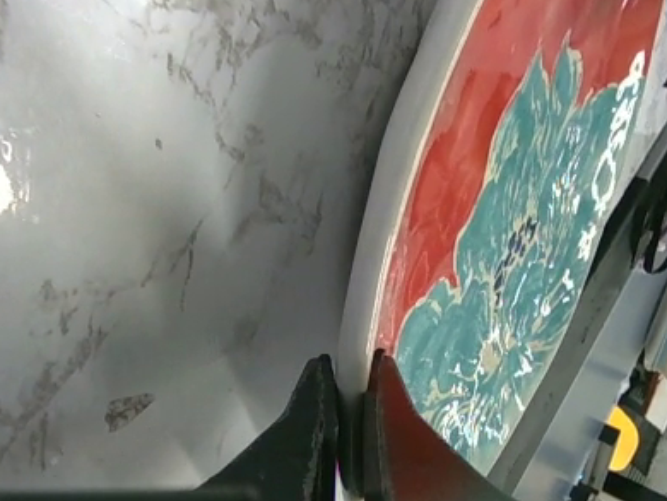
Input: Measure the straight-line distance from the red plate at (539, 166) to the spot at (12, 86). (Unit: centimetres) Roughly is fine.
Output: 19 centimetres
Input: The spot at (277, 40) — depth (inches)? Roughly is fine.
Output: 5 inches
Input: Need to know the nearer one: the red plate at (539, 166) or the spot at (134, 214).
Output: the spot at (134, 214)
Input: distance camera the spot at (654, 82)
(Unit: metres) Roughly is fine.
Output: 0.42 metres
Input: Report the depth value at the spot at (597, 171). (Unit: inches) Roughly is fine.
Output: 11 inches
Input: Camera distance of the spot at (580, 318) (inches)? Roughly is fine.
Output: 19 inches
